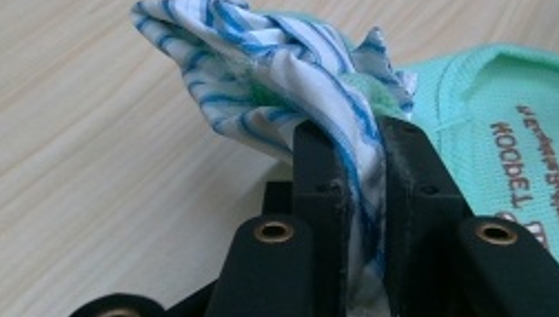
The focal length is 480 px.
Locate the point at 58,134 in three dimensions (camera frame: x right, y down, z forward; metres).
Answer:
(-0.105, -0.012, 0.237)

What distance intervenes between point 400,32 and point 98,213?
18.7cm

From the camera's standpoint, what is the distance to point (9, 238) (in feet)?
0.689

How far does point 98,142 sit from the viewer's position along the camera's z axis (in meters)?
0.234

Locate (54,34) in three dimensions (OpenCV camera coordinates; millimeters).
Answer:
(-126, -70, 272)

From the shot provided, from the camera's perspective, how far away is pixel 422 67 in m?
0.251

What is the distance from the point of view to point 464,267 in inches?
2.61

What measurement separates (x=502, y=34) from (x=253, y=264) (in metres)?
0.263

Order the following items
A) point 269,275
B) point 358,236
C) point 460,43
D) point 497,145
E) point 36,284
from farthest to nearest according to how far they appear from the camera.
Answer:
1. point 460,43
2. point 497,145
3. point 36,284
4. point 358,236
5. point 269,275

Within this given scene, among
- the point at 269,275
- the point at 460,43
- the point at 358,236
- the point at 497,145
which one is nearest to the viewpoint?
the point at 269,275

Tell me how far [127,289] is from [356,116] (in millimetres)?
142

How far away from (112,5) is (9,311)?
174 millimetres

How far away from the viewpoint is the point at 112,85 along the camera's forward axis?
0.828ft

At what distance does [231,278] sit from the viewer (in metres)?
0.063

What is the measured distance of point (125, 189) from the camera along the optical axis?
0.221 metres

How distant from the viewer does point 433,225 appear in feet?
0.246

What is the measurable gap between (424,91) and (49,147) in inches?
7.26

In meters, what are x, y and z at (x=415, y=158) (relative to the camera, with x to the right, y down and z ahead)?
(0.025, 0.000, 0.086)

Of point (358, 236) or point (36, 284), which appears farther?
point (36, 284)

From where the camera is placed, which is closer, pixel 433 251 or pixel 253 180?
pixel 433 251

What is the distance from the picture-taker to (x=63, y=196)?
0.720 feet

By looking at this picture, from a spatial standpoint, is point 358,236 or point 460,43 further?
point 460,43

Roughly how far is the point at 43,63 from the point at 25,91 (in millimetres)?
20
